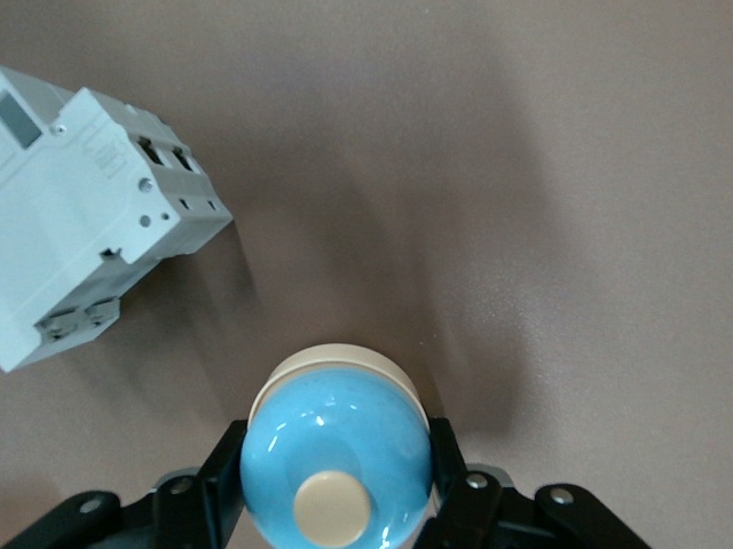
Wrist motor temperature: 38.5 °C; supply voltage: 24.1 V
How far does pixel (395, 427) lie from the point of view of this shot?

0.124 meters

Is it pixel (176, 462) or pixel (425, 116) that's closer to the camera?

Pixel (425, 116)

distance from camera to the cream button at (332, 509)?

0.115 meters

What is the distance between the camera and pixel (182, 452)?

0.164 meters

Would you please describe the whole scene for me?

A glossy blue, rounded object with a cream rim and a cream circle on it sits between black gripper fingers at the bottom of the photo. A pale, boxy device with small openings and screws is at the left. Both are seen against a plain brownish-grey surface with soft shadows.

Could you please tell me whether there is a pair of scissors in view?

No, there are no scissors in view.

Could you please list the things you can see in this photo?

I can see a blue and cream rounded object, a pale boxy device, black gripper fingers and a plain brownish-grey surface.

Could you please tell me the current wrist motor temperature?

The wrist motor temperature is 38.5 °C.

